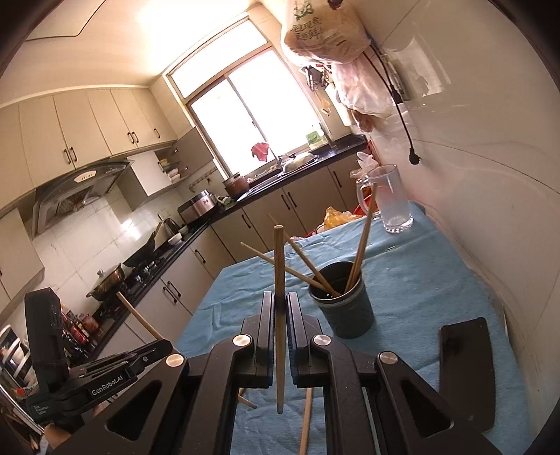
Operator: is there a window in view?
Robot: yes, there is
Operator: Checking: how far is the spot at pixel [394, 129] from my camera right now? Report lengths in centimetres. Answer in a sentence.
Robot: The z-distance from the camera to the spot at pixel [394, 129] is 65.0cm.
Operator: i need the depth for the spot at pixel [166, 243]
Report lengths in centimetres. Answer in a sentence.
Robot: Measured from the camera, the spot at pixel [166, 243] is 179.1cm away.
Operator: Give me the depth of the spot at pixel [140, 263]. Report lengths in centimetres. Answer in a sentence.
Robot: The camera sees the spot at pixel [140, 263] at a depth of 136.9cm.
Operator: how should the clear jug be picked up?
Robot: Grip it by the handle and keep it upright so it doesn't tip or crack.
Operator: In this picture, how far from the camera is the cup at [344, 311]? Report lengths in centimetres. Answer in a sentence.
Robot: Measured from the camera, the cup at [344, 311] is 27.3cm away.
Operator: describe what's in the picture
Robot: A kitchen seen at a tilt, with a blue-covered table holding a dark container with sticks in it, a clear jug and a flat black object, plus cabinets and a window behind.
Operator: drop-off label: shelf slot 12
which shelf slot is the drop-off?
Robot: The drop-off is shelf slot 12.
